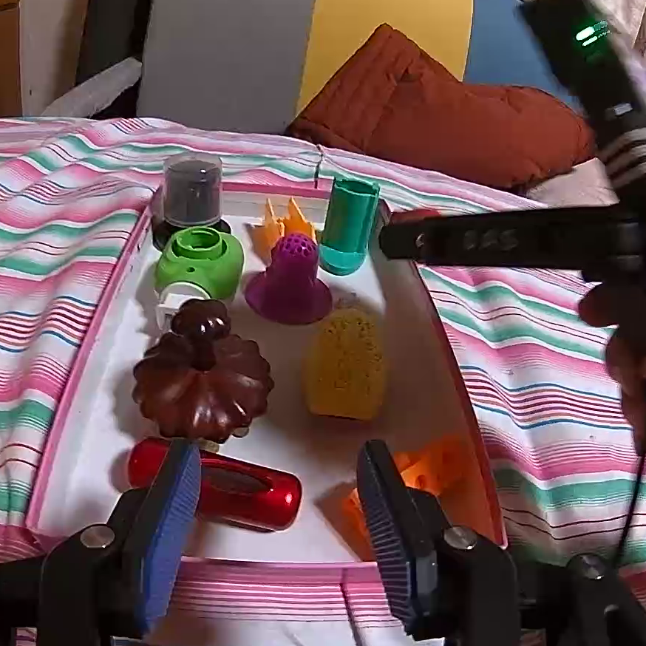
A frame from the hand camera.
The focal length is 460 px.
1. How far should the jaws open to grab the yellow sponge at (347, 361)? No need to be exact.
Approximately 4 centimeters.
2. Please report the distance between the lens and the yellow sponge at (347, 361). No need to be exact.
The depth is 23 centimeters.
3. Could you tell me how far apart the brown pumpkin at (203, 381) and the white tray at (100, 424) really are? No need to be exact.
My estimate is 6 centimeters.
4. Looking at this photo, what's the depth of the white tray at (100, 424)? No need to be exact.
Close to 21 centimeters.
